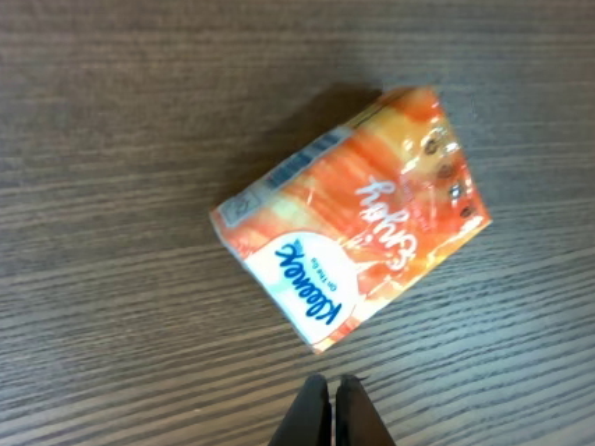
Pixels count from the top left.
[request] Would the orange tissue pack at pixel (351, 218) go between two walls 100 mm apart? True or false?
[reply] true
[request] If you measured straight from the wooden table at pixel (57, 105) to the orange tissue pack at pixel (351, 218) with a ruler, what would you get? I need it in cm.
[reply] Just about 8.7 cm.
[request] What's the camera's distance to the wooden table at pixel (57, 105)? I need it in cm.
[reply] Close to 12.3 cm.
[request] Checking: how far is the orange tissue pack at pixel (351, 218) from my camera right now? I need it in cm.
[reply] Looks like 13.1 cm.
